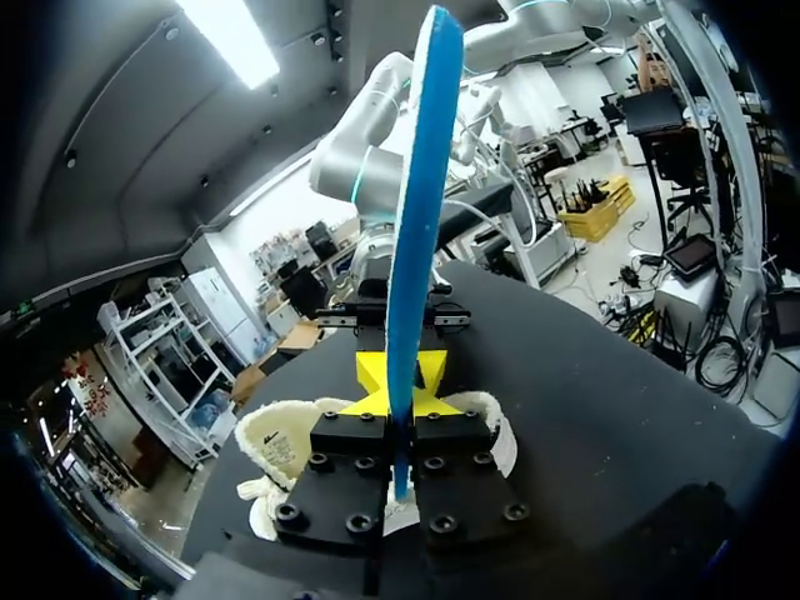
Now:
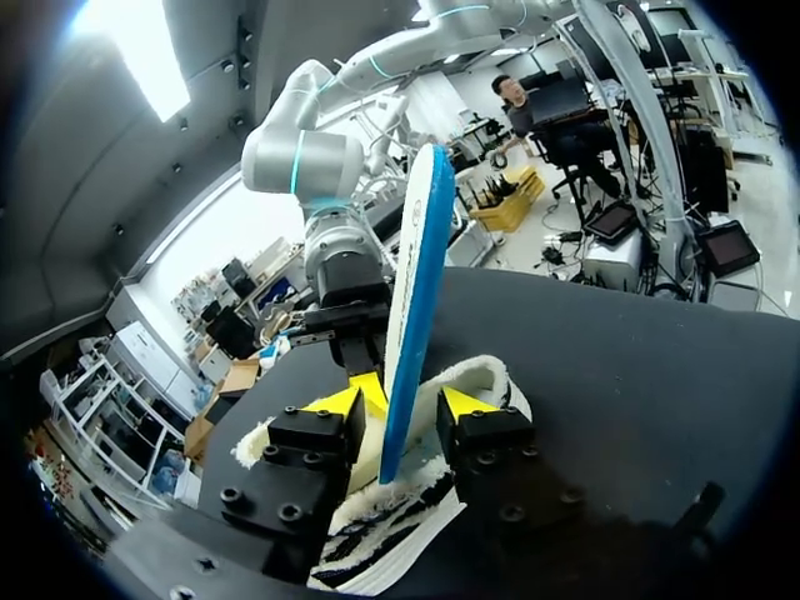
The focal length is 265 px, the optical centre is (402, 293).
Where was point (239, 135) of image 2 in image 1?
[333, 104]
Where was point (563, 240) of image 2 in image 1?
[642, 262]
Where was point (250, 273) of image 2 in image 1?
[334, 237]
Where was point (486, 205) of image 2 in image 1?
[574, 209]
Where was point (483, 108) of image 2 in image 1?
[582, 106]
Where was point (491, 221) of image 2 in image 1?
[577, 227]
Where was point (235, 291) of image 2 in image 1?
[316, 253]
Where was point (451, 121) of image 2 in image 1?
[550, 115]
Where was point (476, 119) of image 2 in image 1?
[575, 117]
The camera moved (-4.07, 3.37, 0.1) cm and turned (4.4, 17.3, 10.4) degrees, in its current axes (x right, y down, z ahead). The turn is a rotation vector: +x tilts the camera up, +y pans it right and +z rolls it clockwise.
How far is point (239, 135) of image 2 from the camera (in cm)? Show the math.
Match in image 1: (333, 104)
Lens distortion: too large to triangulate
Depth ≈ 314.7 cm
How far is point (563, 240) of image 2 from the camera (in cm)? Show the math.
Match in image 1: (642, 262)
Lens distortion: too large to triangulate
Depth ≈ 151.0 cm
